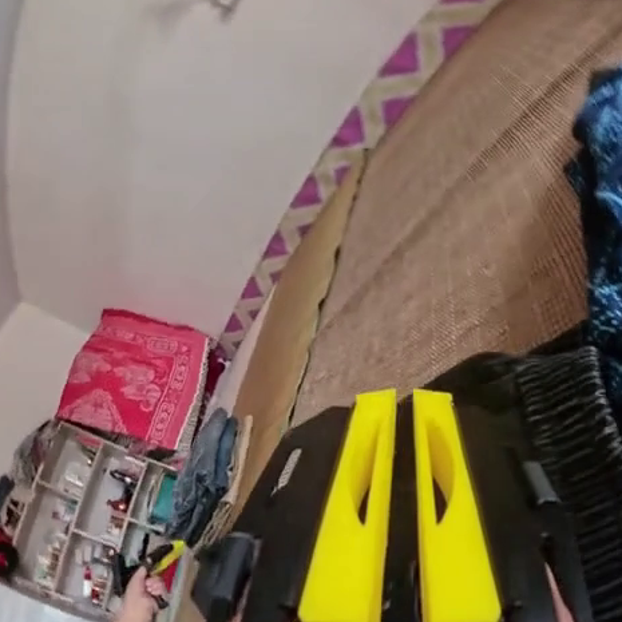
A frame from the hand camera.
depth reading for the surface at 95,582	8 ft.
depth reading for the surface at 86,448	10 ft.
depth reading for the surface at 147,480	10 ft.
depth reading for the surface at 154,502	10 ft.
